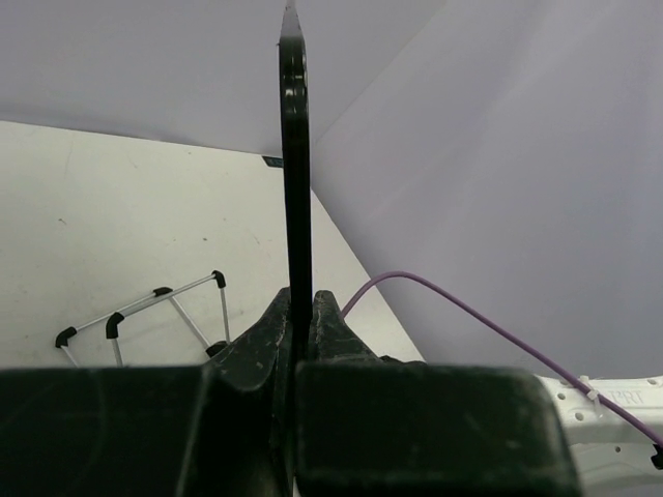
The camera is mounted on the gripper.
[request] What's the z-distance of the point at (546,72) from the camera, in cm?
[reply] 74.7
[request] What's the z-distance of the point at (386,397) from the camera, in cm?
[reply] 3.3
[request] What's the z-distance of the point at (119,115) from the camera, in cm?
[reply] 64.5
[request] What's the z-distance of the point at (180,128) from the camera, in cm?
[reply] 74.5
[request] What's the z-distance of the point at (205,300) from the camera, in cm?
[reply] 59.5
